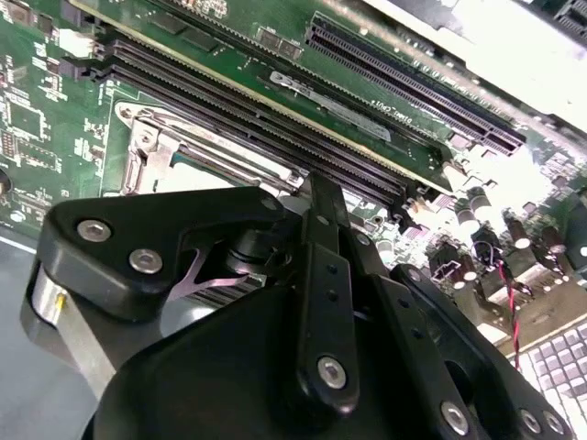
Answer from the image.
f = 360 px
Find the depth of the spot at pixel (53, 116). [centimeters]
The depth is 16.8cm.
Tell me how far into the scene the spot at pixel (315, 361) sits, measured from the camera. [centimeters]
That's 6.5cm.
Which is farther away in this picture, the spot at pixel (581, 269) or the spot at pixel (266, 67)?
The farther one is the spot at pixel (581, 269).
